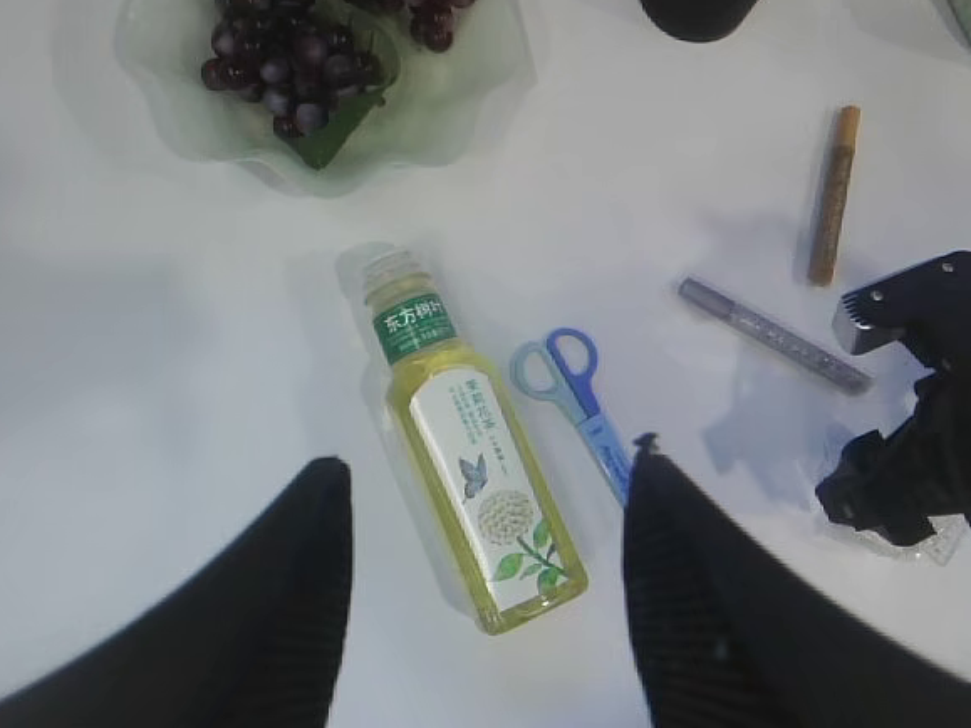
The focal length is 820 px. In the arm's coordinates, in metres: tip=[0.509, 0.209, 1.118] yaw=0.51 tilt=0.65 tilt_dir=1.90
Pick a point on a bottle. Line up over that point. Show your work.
Bottle: pixel (450, 408)
Going straight down, the gripper lands at: (393, 520)
Offset right in the image ~ 0.024 m
Offset up in the image ~ 0.055 m
Image right, in the arm's axes = (cos(yaw), sin(yaw)) = (cos(0.51), sin(0.51)) = (0.873, 0.488)
Image up, in the arm's axes = (-sin(yaw), cos(yaw)) = (-0.488, 0.873)
Move = offset right * image right + offset up * image up = 0.024 * (0.873, 0.488) + 0.055 * (-0.488, 0.873) = (-0.006, 0.060) m
Goal = tip + move = (0.509, 0.209) + (-0.006, 0.060) = (0.503, 0.269) m
Distance to move = sqrt((-0.006)**2 + 0.060**2) = 0.060 m
Lined up already (within 0.02 m)? 0.060 >= 0.02, so no
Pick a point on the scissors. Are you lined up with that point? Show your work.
Scissors: pixel (569, 391)
Going straight down, the gripper lands at: (393, 520)
Offset right in the image ~ 0.101 m
Offset up in the image ~ 0.074 m
Image right, in the arm's axes = (cos(yaw), sin(yaw)) = (cos(0.51), sin(0.51)) = (0.873, 0.488)
Image up, in the arm's axes = (-sin(yaw), cos(yaw)) = (-0.488, 0.873)
Move = offset right * image right + offset up * image up = 0.101 * (0.873, 0.488) + 0.074 * (-0.488, 0.873) = (0.052, 0.114) m
Goal = tip + move = (0.509, 0.209) + (0.052, 0.114) = (0.561, 0.323) m
Distance to move = sqrt(0.052**2 + 0.114**2) = 0.125 m
Lined up (within 0.02 m)? 0.125 >= 0.02, so no
